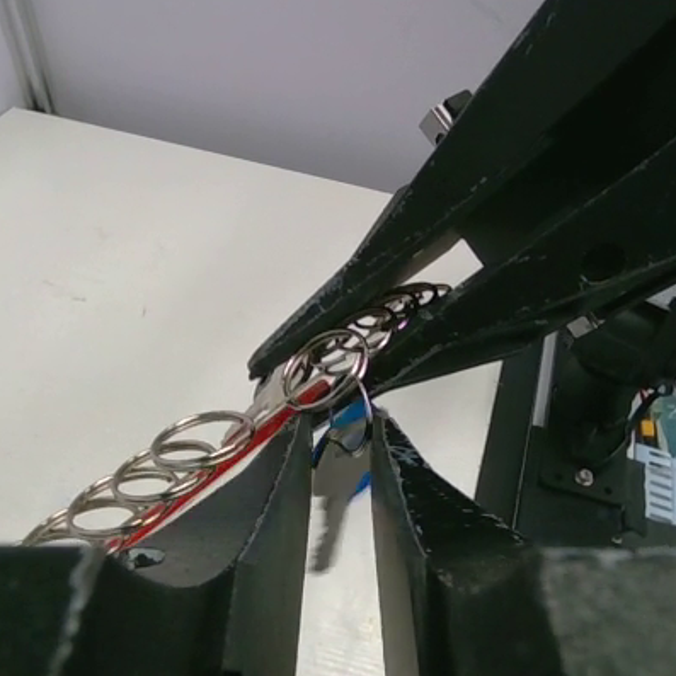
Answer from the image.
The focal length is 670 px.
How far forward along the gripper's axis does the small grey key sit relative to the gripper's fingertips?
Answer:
The small grey key: 19.0 cm.
